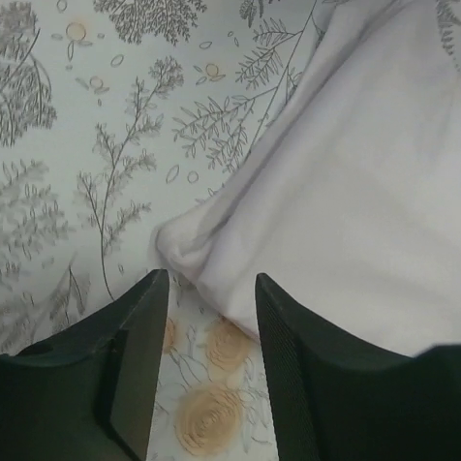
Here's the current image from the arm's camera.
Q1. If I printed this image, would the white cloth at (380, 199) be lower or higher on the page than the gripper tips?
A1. Higher

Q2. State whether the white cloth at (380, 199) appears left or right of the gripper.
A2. Right

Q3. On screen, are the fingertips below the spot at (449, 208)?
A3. Yes

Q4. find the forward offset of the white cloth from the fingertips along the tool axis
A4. Approx. 8.1 centimeters

